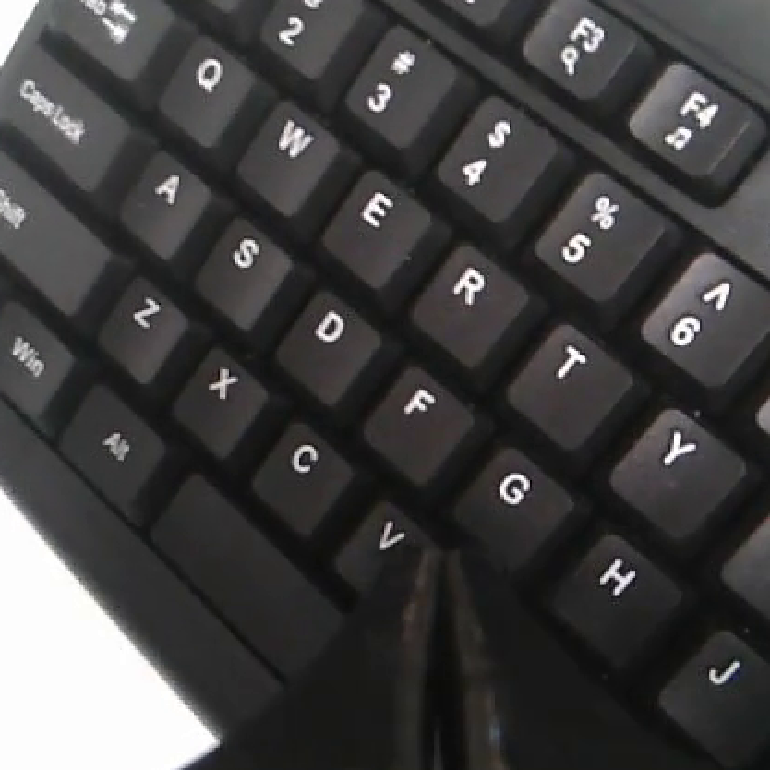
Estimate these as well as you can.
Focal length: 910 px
the keyboard at <468, 285> lateral displacement: Right 5 mm
EE-frame vertical error the keyboard at <468, 285>: Up 43 mm
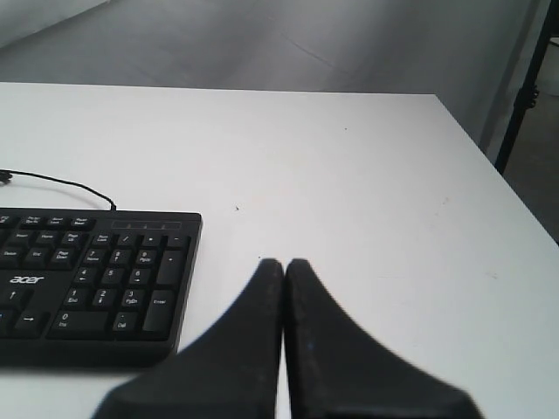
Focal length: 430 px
the keyboard at <96, 284> lateral displacement: Left 130 mm
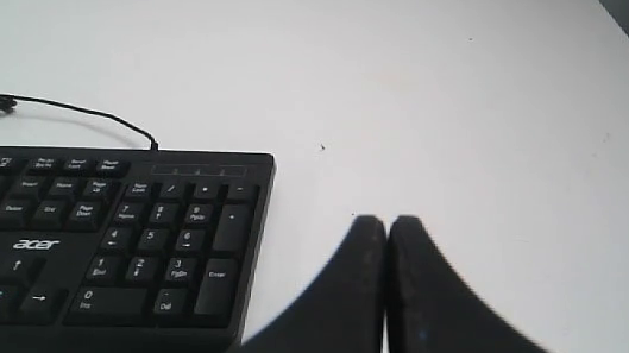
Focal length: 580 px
the keyboard at <118, 244> lateral displacement: Left 137 mm
